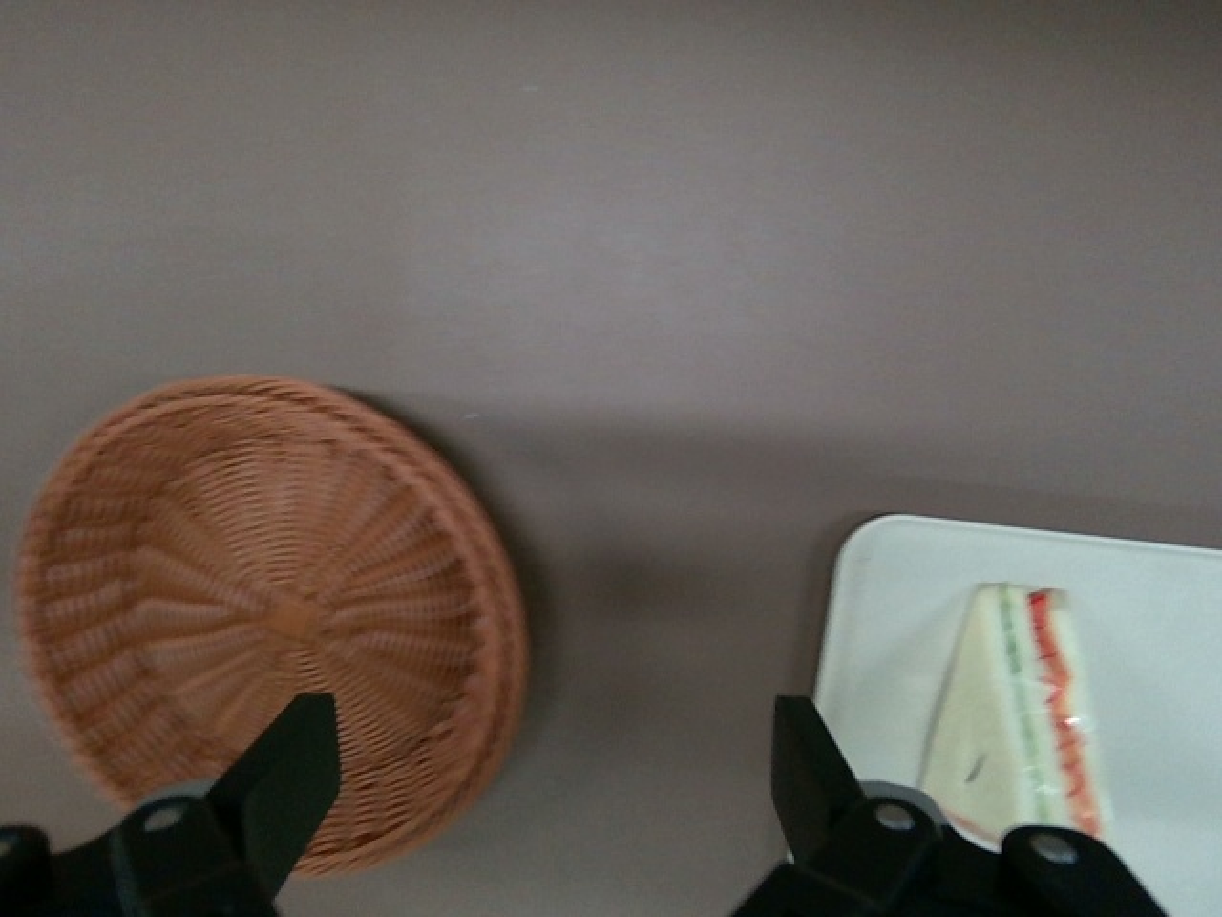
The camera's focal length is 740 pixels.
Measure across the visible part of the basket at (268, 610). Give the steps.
Physical size ≈ 28.8 cm
Edge pixels: (30, 519), (520, 711)
Size in pixels = √((520 - 30)² + (711 - 519)²) = 526 px
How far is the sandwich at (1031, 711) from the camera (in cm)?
40.6
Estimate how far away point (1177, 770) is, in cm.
43.9
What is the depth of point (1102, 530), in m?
0.421
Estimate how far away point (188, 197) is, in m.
0.426
